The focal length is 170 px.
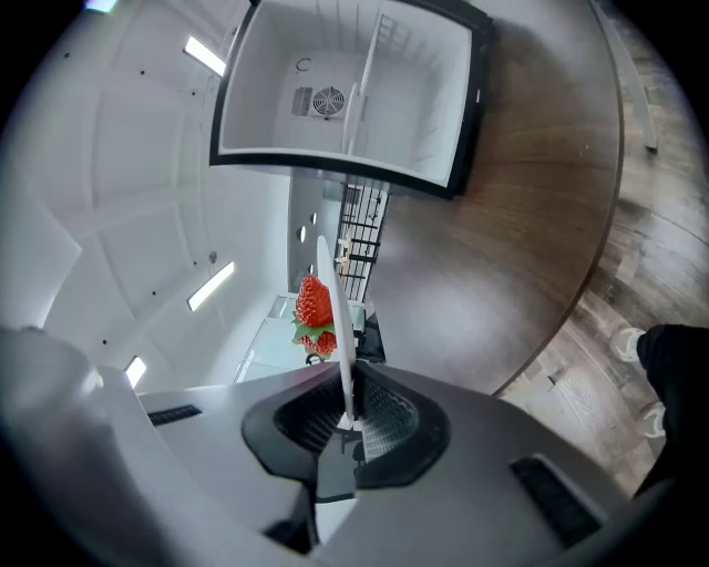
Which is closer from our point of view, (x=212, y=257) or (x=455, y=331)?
(x=455, y=331)

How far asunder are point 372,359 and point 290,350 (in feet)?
6.35

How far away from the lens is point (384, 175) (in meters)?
0.26

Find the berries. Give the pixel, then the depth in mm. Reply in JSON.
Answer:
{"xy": [312, 310], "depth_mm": 131}

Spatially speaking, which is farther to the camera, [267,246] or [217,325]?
[267,246]

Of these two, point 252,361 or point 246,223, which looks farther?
point 246,223

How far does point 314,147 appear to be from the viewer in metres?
0.39

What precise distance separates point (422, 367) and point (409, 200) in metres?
0.53

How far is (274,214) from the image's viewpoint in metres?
3.29

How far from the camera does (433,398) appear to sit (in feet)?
0.20

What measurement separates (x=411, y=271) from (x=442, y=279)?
0.515 feet

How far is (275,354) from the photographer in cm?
274.3

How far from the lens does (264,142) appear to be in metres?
0.33

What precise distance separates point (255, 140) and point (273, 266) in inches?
158.66

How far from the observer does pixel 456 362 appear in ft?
0.81

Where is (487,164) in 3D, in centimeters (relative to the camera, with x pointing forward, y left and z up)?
(20.4, -22.5, 19.7)

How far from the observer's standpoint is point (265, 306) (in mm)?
3749

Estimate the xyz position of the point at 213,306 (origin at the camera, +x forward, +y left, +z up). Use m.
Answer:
(2.870, 2.942, -0.530)
